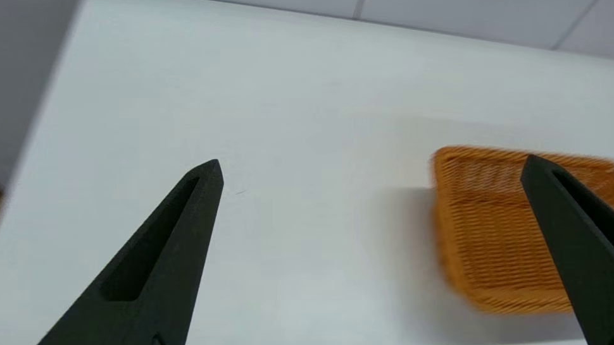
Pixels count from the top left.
Comparing how far pixel (431, 239) and pixel (300, 54) are from the camera, the nearer is pixel (431, 239).
The distance from the camera to pixel (512, 239) comes out to 50.5 cm.
Looking at pixel (418, 244) and pixel (589, 64), the one further back is pixel (589, 64).
The 3D distance between pixel (431, 239) and pixel (589, 64) comes to 53.9 cm.
The distance between the lens and pixel (28, 165) is 46.9 cm.
Pixel (489, 276) lies at roughly 47.2 cm from the camera.
The actual distance between pixel (28, 165) and pixel (489, 276) is close to 53.7 cm.
